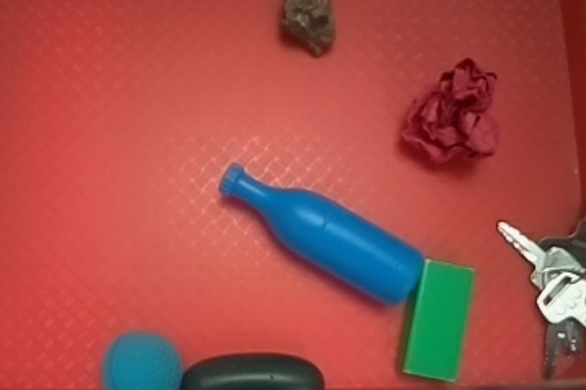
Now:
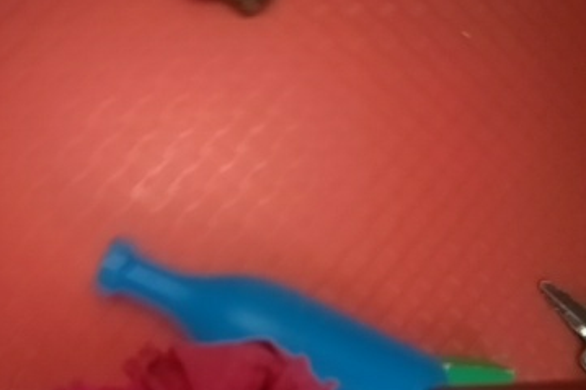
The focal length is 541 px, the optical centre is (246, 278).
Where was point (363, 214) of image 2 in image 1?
[379, 170]
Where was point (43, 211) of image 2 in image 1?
[194, 154]
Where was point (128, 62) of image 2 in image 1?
[248, 78]
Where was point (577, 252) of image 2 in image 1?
[525, 206]
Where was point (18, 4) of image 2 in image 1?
[191, 45]
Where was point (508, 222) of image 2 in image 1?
[475, 183]
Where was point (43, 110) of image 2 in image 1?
[199, 101]
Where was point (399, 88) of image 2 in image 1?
[404, 100]
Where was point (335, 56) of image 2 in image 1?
[366, 80]
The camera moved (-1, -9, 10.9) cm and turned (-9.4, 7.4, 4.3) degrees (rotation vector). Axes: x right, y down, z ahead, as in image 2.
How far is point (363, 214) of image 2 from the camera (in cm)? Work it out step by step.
Same point in image 1: (379, 170)
Lens distortion: small
Without the rotation = (379, 170) rotated by (9.4, -7.4, -4.3) degrees = (299, 70)
Shift in y = 70 - 214 = -144 px
Pixels from centre = 70 - 278 = -208 px
Depth = (focal length * move down - pixels from centre * move ahead) / shift = (541 * (-9) - (-208) * 10.9) / (-144) = (-4869 - (-2267.2)) / (-144) = -2601.8 / (-144) = 18.1 cm
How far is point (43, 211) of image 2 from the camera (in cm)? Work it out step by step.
Same point in image 1: (194, 154)
Lens distortion: small
Without the rotation = (194, 154) rotated by (9.4, -7.4, -4.3) degrees = (104, 59)
Shift in y = 59 - 211 = -152 px
Pixels from centre = 59 - 278 = -219 px
Depth = (focal length * move down - pixels from centre * move ahead) / shift = (541 * (-9) - (-219) * 10.9) / (-152) = (-4869 - (-2387.1)) / (-152) = -2481.9 / (-152) = 16.3 cm
